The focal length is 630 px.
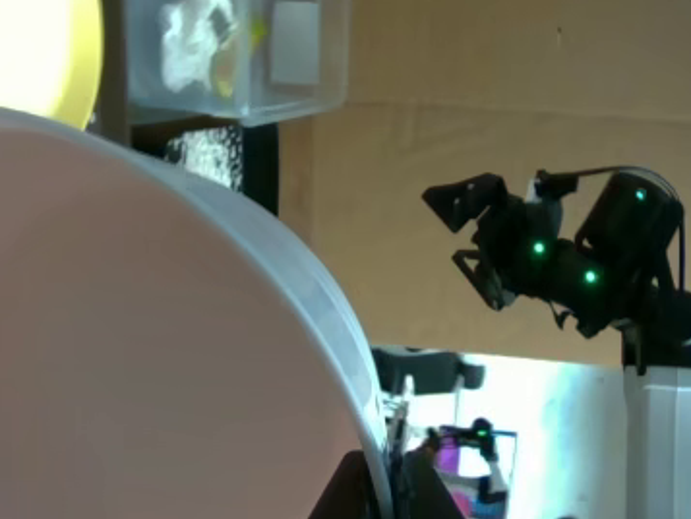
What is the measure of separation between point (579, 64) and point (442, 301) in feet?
1.392

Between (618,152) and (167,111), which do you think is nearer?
(167,111)

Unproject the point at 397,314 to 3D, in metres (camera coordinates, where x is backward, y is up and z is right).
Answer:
(-1.071, -0.094, 0.090)

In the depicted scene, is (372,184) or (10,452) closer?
(10,452)

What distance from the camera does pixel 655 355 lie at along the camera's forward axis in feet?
1.601

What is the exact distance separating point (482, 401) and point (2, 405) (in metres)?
3.173

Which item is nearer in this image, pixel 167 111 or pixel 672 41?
pixel 167 111

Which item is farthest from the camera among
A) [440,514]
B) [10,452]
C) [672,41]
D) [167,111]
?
[672,41]

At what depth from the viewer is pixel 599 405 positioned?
9.982 ft

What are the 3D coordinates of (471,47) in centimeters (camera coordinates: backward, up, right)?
(-94.3, 32.1, 19.1)

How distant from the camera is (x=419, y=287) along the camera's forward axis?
105.1cm

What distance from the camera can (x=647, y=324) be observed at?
490 mm

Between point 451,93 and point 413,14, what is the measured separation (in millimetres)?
133

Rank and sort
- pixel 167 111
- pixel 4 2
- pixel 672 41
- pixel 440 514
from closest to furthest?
pixel 440 514 < pixel 4 2 < pixel 167 111 < pixel 672 41

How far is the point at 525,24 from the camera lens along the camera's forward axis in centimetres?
91.9

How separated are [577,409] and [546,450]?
0.267m

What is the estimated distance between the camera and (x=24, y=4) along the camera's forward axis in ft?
1.174

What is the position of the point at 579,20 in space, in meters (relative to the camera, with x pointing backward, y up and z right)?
(-0.900, 0.350, 0.343)

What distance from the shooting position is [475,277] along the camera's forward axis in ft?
2.065

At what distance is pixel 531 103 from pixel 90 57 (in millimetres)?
709

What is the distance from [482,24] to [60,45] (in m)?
0.699

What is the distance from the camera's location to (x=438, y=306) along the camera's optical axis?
3.450ft

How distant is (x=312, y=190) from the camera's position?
41.08 inches
